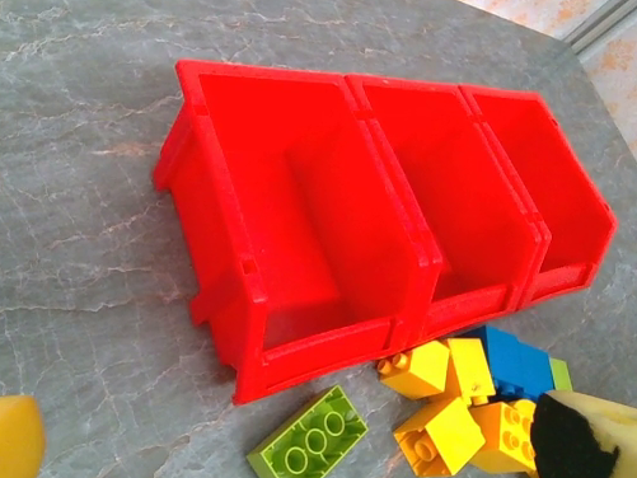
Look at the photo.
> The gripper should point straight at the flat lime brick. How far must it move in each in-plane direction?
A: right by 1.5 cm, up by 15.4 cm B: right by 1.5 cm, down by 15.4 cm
B
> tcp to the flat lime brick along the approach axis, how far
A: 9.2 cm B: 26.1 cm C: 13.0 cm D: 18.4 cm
C
